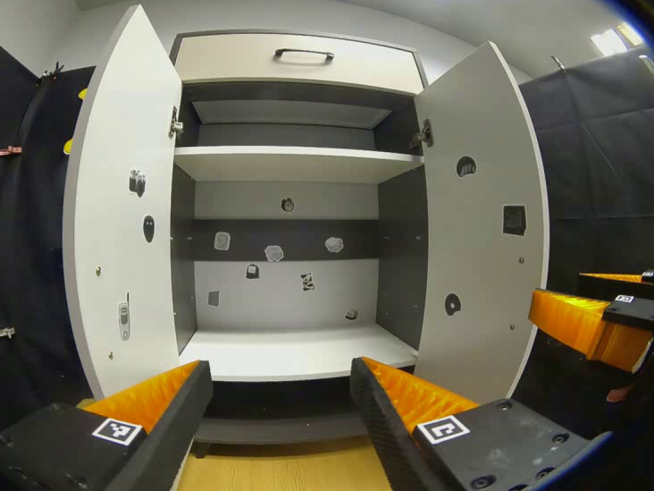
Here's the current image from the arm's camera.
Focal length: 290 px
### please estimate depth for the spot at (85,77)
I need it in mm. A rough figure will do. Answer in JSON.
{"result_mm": 529}

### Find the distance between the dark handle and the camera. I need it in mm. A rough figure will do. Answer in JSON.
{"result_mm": 405}

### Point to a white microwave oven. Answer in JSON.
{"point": null}

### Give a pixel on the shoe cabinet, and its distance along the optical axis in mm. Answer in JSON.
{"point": [292, 351], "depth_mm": 575}

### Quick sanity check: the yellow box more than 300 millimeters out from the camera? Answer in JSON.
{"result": null}

